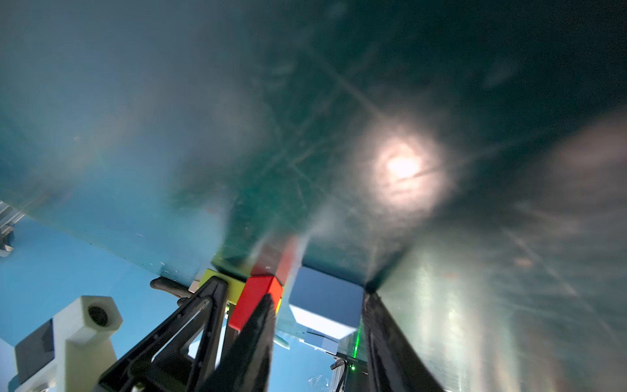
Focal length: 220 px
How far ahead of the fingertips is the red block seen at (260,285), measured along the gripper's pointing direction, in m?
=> 0.035 m.
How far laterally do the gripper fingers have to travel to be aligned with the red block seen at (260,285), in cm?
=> Should be 3.7 cm left.
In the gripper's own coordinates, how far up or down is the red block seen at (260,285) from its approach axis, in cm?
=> Go 2.0 cm down.
